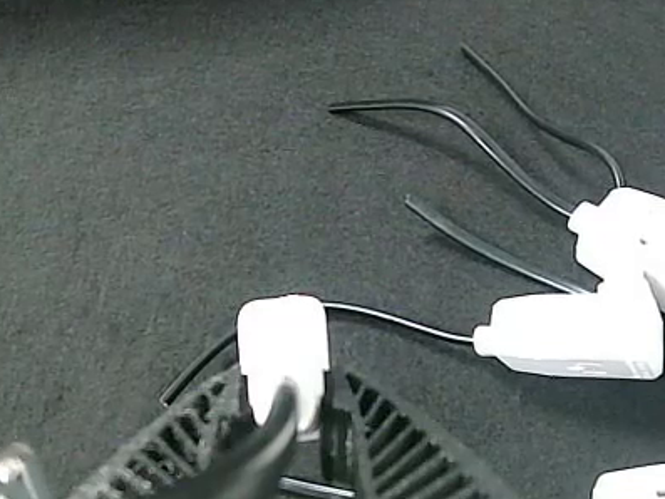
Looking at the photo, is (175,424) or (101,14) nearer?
(175,424)

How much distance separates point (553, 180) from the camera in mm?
292

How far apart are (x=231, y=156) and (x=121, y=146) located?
6.0 cm

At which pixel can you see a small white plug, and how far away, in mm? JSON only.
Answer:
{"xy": [282, 349], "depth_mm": 134}

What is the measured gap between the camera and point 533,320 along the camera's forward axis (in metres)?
0.24

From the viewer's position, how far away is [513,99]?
31.8 cm

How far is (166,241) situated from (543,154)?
0.16 metres

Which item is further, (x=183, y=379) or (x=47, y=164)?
(x=47, y=164)

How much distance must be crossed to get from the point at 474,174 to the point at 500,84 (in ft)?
0.16

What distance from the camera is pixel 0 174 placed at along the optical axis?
37.8cm

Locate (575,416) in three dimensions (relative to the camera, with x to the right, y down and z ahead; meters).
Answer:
(0.077, 0.053, 0.238)

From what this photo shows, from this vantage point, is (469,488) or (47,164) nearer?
(469,488)

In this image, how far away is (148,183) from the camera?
0.35 metres

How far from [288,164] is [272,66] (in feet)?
0.21

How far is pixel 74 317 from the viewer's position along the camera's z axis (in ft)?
1.04

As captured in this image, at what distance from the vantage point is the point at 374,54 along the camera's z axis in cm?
35.5

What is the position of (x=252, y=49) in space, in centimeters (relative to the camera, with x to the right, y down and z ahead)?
(-3.9, -9.8, 37.9)

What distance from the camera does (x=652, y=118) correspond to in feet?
0.97
